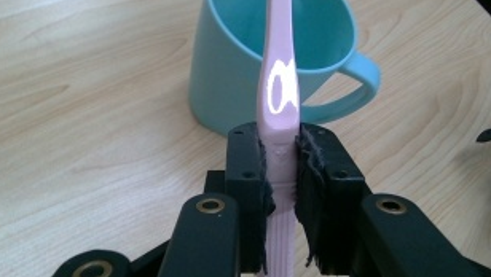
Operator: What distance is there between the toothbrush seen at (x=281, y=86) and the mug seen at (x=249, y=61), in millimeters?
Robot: 85 mm or so.
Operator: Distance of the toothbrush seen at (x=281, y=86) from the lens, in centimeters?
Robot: 9.0 cm, roughly.
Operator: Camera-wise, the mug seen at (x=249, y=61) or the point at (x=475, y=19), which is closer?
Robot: the mug seen at (x=249, y=61)
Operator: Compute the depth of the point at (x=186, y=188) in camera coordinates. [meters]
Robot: Somewhere near 0.232 m.
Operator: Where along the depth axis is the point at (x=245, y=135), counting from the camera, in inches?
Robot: Around 3.7 in.
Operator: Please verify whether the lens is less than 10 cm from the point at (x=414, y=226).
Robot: Yes
